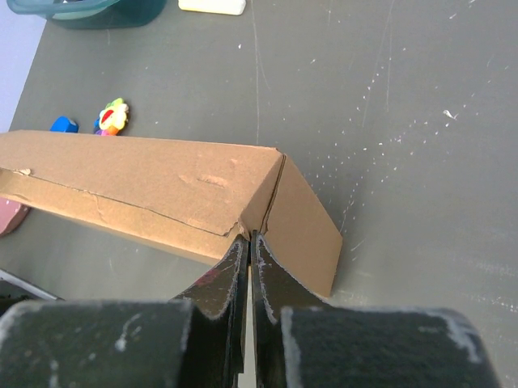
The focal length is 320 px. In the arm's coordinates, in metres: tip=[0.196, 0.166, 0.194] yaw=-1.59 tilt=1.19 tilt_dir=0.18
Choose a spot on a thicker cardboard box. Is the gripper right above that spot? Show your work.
Thicker cardboard box: at (182, 197)
Where the gripper would land: (281, 248)
Offset right in the image ≈ -0.028 m
Offset up in the image ≈ 0.019 m
Image right, in the arm's axes = (cos(yaw), sin(yaw)) = (cos(-1.59), sin(-1.59)) = (-0.019, -1.000)
Image up, in the arm's axes = (-sin(yaw), cos(yaw)) = (1.000, -0.019)
Move = offset right × image right + offset up × image up = -0.028 × (-0.019, -1.000) + 0.019 × (1.000, -0.019) = (0.020, 0.028) m
Goal = tip + move = (0.196, 0.166) + (0.020, 0.028) = (0.216, 0.194) m
Length of the move = √(0.020² + 0.028²) = 0.034 m
Lined up (within 0.02 m)? 0.034 ≥ 0.02, so no
